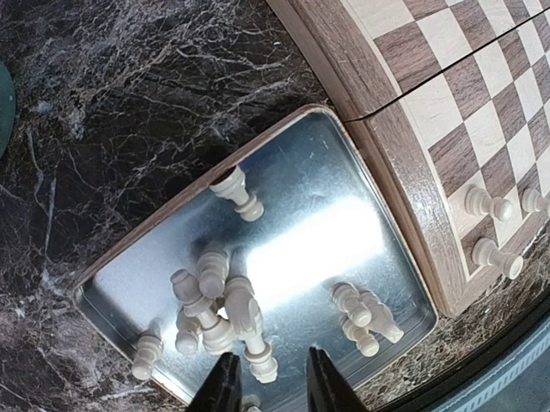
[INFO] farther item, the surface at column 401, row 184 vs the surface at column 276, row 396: the surface at column 276, row 396
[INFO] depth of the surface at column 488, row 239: 0.148 m
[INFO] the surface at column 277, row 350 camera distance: 0.168 m
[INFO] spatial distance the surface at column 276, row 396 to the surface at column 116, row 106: 0.207 m
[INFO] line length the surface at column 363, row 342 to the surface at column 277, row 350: 0.053 m
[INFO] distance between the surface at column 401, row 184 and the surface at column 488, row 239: 0.082 m
